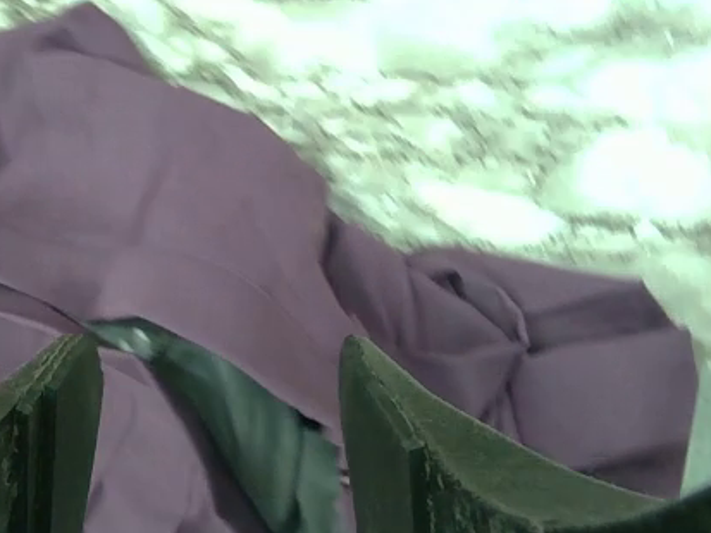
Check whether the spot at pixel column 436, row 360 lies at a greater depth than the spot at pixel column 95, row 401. yes
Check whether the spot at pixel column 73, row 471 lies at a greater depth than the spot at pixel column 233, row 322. no
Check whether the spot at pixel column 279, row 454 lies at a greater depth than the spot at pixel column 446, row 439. yes
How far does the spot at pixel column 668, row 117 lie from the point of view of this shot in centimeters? 37.1 cm
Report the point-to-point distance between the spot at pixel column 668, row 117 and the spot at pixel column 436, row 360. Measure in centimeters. 15.9 cm
